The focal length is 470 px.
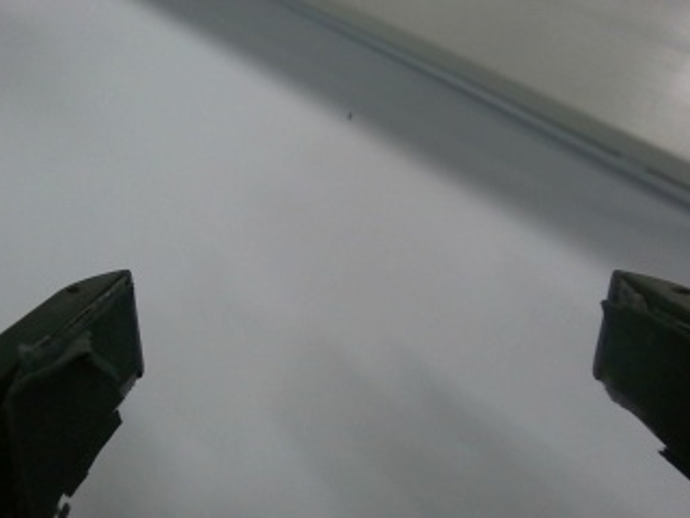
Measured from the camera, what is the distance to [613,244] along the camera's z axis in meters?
0.164

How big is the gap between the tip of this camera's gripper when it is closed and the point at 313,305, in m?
0.040

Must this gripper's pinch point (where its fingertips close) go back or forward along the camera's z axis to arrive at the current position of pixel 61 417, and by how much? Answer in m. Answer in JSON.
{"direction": "back", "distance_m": 0.049}

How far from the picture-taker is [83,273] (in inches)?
6.06

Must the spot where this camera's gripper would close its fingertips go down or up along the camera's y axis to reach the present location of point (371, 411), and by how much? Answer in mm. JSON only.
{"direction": "down", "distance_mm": 37}

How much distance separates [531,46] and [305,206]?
4.67 inches

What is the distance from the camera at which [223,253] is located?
15.9 centimetres

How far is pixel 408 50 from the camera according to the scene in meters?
0.205

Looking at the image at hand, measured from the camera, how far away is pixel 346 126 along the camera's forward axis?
192 millimetres

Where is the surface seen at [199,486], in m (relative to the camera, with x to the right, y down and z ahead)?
(-0.039, 0.060, 0.122)

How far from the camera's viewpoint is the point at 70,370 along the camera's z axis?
6.6 centimetres

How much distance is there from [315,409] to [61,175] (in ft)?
0.435

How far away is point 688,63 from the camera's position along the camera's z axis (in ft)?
0.637

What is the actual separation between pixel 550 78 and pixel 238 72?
132 millimetres

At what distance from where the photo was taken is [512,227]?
0.167 metres

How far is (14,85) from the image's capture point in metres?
0.202

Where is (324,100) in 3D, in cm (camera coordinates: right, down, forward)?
(-0.9, -6.8, 20.0)

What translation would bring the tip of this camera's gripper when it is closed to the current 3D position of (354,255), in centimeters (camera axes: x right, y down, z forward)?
(-0.1, -0.7, 4.7)

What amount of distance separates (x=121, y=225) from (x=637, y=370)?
0.157 meters

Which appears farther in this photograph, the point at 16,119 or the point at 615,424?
the point at 16,119

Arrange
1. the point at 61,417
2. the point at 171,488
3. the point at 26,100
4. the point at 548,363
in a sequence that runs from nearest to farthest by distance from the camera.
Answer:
the point at 61,417 < the point at 171,488 < the point at 548,363 < the point at 26,100

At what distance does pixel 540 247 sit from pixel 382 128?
0.076m

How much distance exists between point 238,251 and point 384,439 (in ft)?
0.252

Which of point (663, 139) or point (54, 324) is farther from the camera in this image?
point (663, 139)

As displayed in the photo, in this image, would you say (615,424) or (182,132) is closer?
(615,424)

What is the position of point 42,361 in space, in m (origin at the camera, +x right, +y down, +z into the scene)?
(-0.041, 0.014, 0.061)

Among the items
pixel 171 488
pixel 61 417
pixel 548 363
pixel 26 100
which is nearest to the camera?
pixel 61 417
